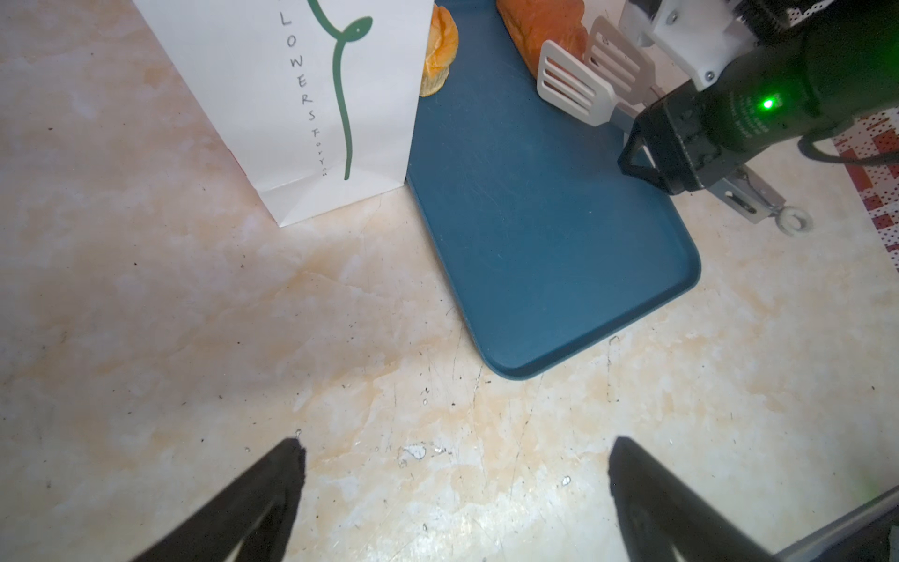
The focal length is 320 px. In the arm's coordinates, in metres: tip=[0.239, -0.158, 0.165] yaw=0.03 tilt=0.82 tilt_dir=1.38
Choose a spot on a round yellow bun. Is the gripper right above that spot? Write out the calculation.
Round yellow bun: at (440, 48)
Spot straight below the gripper: (404, 420)
Error right in the image ≈ 0.014 m
Error up in the image ≈ 0.290 m
Image right, in the arm's axes = (cos(yaw), sin(yaw)) = (cos(0.03), sin(0.03)) = (1.000, 0.030)
Image up, in the arm's axes = (-sin(yaw), cos(yaw)) = (-0.030, 1.000)
Move = error right × image right + error up × image up = 0.014 × (1.000, 0.030) + 0.290 × (-0.030, 1.000) = (0.005, 0.290) m
New position = tip + move = (0.239, -0.158) + (0.005, 0.290) = (0.244, 0.132) m
Length of the move = √(0.005² + 0.290²) = 0.290 m
Lined up (within 0.02 m)? 0.290 ≥ 0.02, so no
